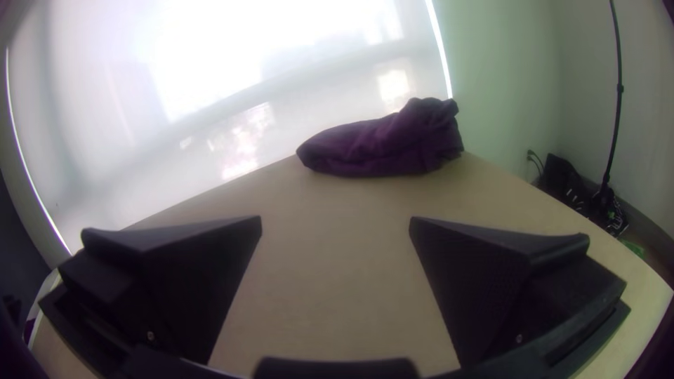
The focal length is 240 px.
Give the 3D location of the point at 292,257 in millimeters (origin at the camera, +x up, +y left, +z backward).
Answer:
(-113, 53, -261)

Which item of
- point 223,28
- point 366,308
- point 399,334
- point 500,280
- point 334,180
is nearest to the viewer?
point 500,280

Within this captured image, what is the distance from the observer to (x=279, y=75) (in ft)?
1.98

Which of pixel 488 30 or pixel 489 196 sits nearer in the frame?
pixel 489 196

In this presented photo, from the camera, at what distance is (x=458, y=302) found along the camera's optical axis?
64 mm

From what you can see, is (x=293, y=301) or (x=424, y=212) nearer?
(x=293, y=301)

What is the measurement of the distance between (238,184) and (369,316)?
42.3cm

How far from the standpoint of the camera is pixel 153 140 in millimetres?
558

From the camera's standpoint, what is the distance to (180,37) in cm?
49.1

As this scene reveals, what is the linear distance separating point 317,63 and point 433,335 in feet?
2.09

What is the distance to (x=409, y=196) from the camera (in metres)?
0.30

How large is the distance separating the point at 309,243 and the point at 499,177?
0.26 meters

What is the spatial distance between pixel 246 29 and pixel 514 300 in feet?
2.27

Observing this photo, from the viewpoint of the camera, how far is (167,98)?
53.6cm

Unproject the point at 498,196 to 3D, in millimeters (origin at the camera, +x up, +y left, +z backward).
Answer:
(-42, -188, -236)

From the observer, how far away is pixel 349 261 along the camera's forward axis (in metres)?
0.23

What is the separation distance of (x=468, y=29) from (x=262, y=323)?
3.168 ft

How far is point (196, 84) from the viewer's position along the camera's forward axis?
550 millimetres

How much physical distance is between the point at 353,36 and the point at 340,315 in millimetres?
654

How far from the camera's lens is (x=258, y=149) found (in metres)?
0.65

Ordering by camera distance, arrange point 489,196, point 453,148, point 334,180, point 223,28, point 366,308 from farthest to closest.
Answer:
1. point 223,28
2. point 334,180
3. point 453,148
4. point 489,196
5. point 366,308

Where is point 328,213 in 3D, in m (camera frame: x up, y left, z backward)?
(-0.071, 0.012, -0.319)
